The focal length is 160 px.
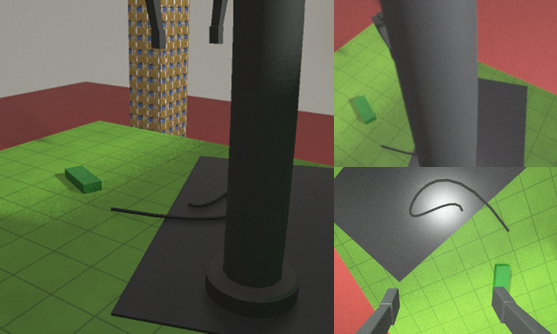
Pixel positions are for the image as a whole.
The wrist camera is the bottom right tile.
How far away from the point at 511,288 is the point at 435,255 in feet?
0.649

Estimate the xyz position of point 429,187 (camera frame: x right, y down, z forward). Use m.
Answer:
(-0.032, -0.126, 0.320)

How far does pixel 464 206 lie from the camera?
33.4 cm

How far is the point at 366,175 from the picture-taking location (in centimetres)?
30.9

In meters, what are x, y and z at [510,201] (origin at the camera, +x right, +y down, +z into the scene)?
(0.130, -0.101, 0.338)

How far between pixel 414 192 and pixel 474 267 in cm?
20.8

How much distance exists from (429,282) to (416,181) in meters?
0.223

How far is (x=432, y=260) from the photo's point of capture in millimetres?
367

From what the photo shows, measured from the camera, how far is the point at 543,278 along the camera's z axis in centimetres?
39.0

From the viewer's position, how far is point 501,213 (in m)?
0.344

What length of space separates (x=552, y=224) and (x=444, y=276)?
0.257m

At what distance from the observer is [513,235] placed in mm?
358

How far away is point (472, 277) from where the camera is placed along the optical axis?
15.07 inches

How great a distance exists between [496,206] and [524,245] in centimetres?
10.8

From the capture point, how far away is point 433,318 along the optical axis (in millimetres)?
411

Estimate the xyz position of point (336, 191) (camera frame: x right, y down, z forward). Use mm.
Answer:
(-221, -120, 315)

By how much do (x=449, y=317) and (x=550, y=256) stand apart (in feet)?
0.891

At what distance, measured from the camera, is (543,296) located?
15.88 inches
